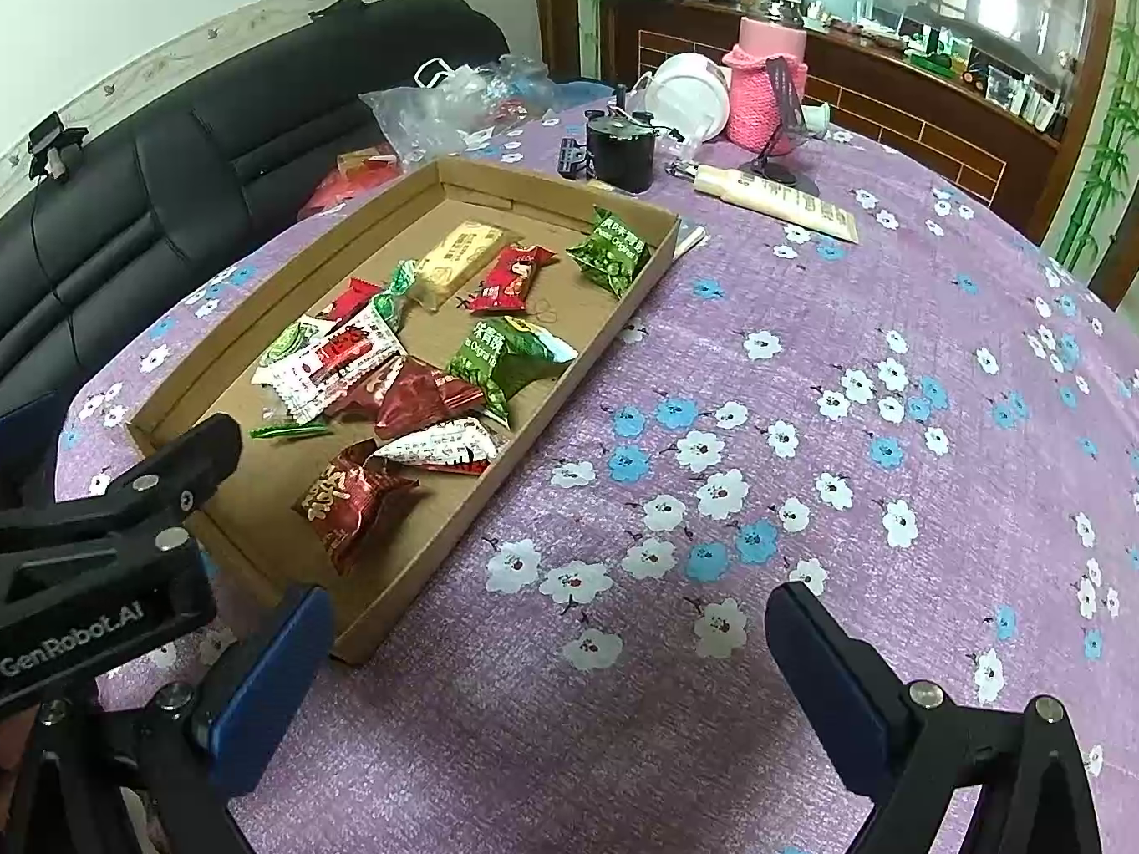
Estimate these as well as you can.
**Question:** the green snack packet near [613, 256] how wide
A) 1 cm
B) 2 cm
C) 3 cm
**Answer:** C)

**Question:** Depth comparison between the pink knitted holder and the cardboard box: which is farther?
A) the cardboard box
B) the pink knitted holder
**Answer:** B)

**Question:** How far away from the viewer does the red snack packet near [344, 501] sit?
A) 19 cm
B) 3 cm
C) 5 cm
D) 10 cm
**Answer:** A)

